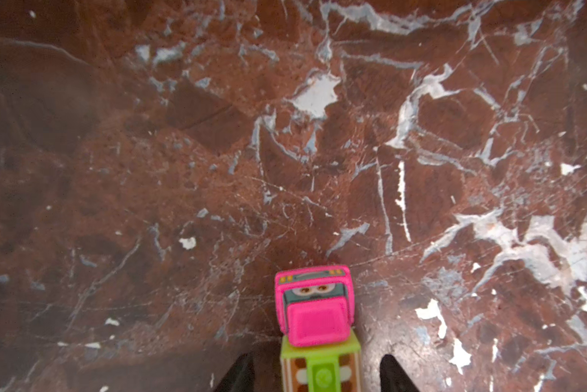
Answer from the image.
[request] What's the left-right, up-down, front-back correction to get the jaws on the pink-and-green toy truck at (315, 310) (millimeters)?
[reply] 0 left; 29 up; 0 forward
